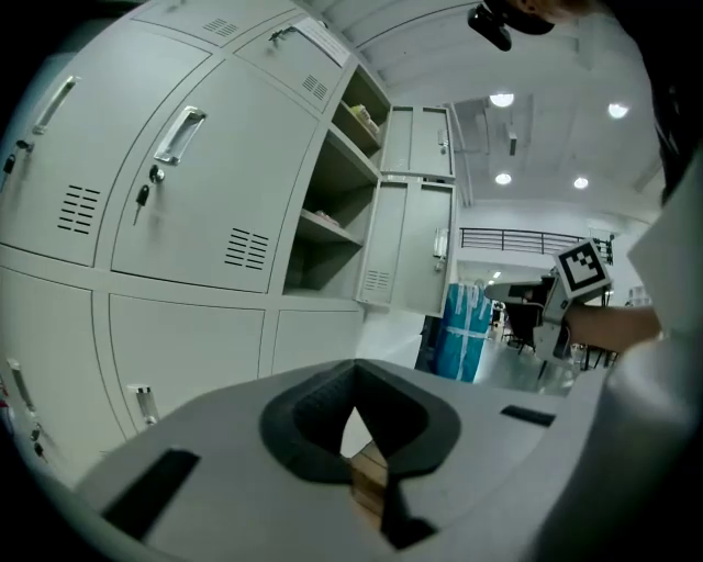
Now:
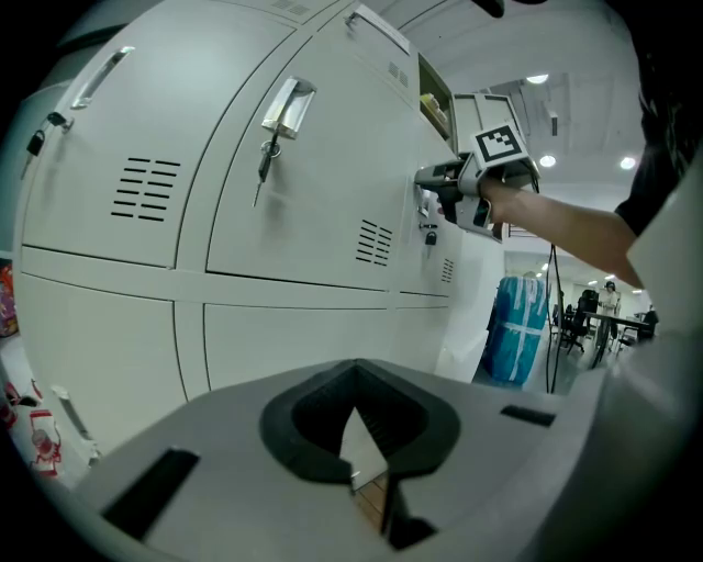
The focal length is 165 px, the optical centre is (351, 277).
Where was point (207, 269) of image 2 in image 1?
[111, 268]
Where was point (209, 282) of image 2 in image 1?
[113, 278]
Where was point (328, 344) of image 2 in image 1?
[203, 336]
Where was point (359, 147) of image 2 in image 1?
[238, 164]
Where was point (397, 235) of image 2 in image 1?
[273, 241]
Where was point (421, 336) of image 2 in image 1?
[322, 339]
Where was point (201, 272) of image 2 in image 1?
[108, 271]
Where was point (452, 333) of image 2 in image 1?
[367, 337]
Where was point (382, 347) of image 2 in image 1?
[267, 346]
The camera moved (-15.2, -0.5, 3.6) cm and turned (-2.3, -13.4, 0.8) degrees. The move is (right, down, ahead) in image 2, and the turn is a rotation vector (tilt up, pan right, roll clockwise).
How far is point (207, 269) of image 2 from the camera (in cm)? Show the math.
Match in image 1: (111, 268)
Lens distortion: too large to triangulate
Estimated depth ≈ 12.9 cm
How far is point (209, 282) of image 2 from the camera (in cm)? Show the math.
Match in image 1: (113, 278)
Lens distortion: too large to triangulate
Estimated depth ≈ 13.2 cm
